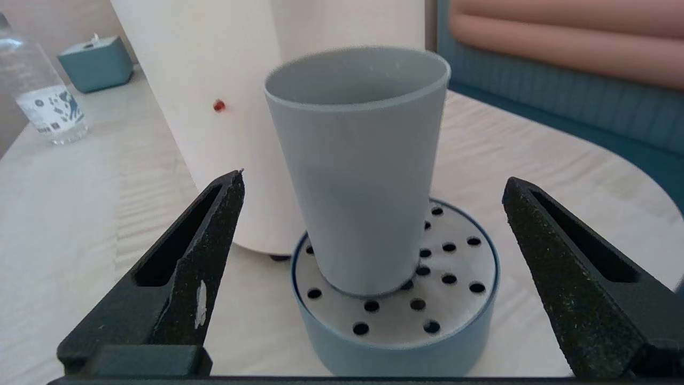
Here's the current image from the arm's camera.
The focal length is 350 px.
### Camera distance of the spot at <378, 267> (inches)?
6.9 inches.

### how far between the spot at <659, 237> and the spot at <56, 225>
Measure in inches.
21.6 inches.

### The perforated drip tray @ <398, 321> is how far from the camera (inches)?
6.9 inches.

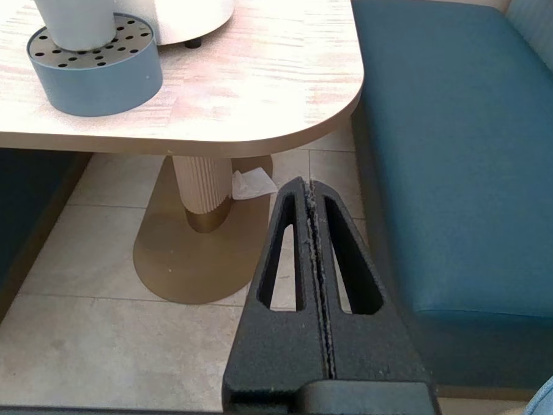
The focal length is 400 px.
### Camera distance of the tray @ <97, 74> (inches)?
14.1 inches.

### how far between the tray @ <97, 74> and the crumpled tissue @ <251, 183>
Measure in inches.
35.6 inches.

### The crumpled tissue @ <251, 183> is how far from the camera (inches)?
49.5 inches.

